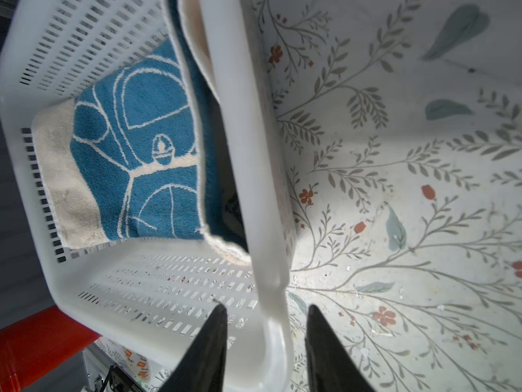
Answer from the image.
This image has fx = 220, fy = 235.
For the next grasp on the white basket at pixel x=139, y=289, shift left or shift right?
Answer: Left
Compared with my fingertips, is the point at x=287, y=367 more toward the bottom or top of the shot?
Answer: Bottom
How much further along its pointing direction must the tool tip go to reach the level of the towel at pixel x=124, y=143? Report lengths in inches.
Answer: 7.2 inches
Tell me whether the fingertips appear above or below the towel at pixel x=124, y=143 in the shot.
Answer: Below
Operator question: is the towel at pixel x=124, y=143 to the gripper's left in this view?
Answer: Yes
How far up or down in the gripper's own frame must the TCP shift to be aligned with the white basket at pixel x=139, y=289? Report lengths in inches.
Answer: Down 3.6 inches
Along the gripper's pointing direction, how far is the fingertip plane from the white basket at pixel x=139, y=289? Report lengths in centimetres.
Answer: 9.3 centimetres
